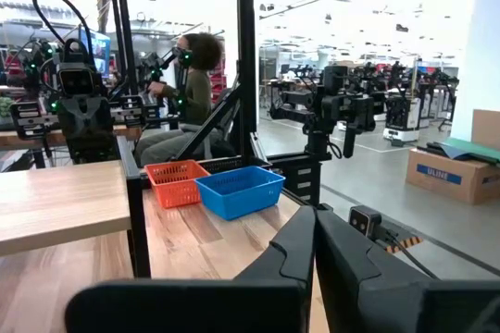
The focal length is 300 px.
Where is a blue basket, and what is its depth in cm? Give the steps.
Location: (253, 190)
Edges: (203, 201), (283, 181)
Size in pixels = √((283 − 203)² + (201 − 181)²) = 82 px
Real size ≈ 16.3 cm
Depth = focal length × real size / size in pixels = 300 × 16.3 / 82 = 59.6 cm
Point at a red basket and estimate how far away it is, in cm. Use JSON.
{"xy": [176, 190], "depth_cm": 60.9}
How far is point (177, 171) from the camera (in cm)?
73.0
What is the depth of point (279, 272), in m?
0.060
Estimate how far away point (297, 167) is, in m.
0.909
